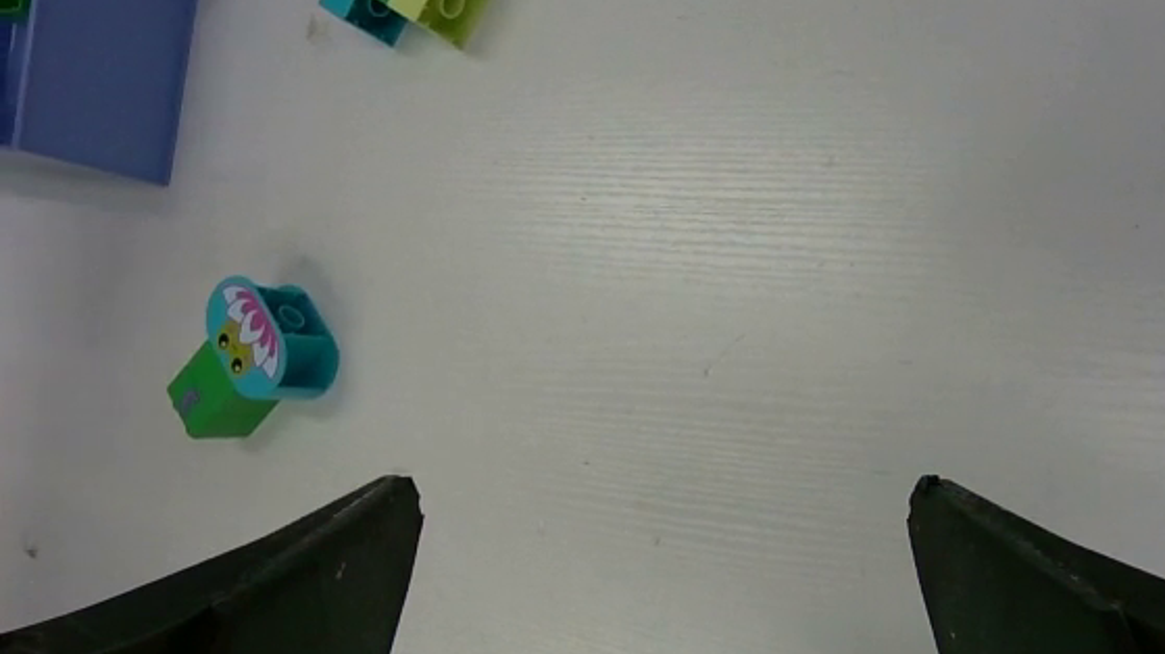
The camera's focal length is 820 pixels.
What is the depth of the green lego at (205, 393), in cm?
37.4
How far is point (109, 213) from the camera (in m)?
0.470
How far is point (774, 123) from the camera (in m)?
0.306
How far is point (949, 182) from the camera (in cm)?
28.0
